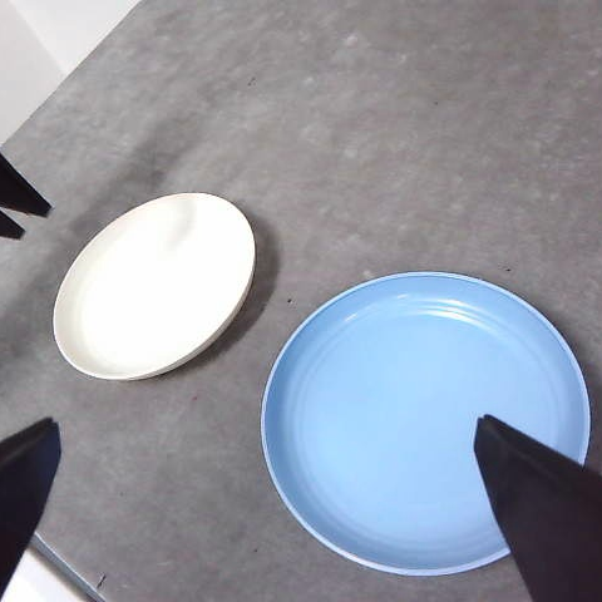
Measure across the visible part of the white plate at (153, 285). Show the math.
Real size: about 19.6 cm
Opposite edges: (75, 368), (236, 207)
Size in the image = sqrt((236 - 75)^2 + (368 - 207)^2) = 228 px
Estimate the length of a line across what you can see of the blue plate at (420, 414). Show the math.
Real size: about 19.6 cm
Opposite edges: (320, 540), (520, 299)
Size in the image = sqrt((520 - 320)^2 + (540 - 299)^2) = 313 px
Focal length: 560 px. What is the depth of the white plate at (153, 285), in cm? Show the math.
Distance = focal length * real size / size in the image = 560 * 19.6 / 228 = 48.1 cm
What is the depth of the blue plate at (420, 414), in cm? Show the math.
Distance = focal length * real size / size in the image = 560 * 19.6 / 313 = 35.1 cm
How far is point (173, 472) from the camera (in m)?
0.418
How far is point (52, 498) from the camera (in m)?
0.446
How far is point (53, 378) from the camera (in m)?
0.517
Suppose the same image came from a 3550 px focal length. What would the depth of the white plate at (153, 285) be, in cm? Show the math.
Distance = focal length * real size / size in the image = 3550 * 19.6 / 228 = 305.2 cm
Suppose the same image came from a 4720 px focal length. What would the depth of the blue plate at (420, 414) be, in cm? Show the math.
Distance = focal length * real size / size in the image = 4720 * 19.6 / 313 = 295.6 cm
